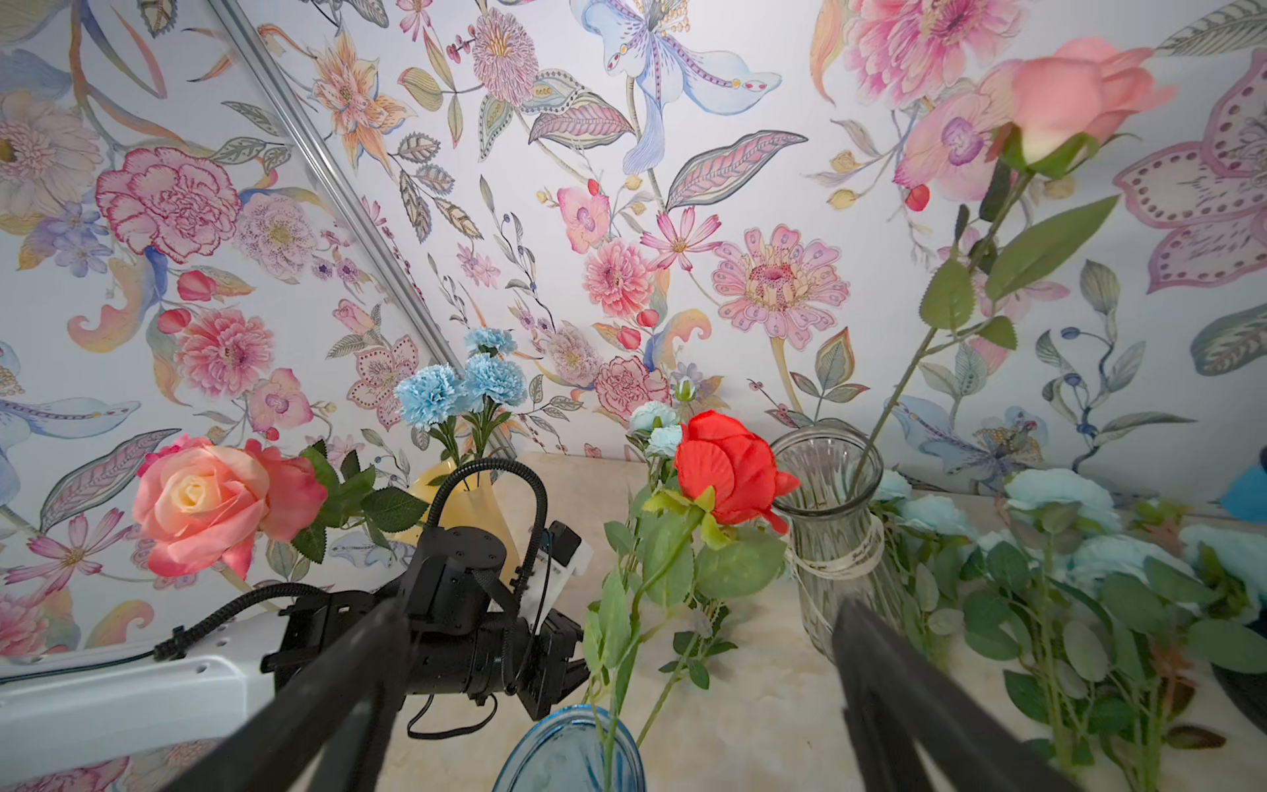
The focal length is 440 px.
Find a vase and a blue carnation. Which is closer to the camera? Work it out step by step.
Vase: pixel (833, 523), depth ≈ 34.3 cm
Blue carnation: pixel (495, 377), depth ≈ 46.5 cm
Depths: 34.3 < 46.5
Answer: vase
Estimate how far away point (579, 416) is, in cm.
84.4
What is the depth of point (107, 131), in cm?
61.4
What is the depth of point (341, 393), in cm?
82.5
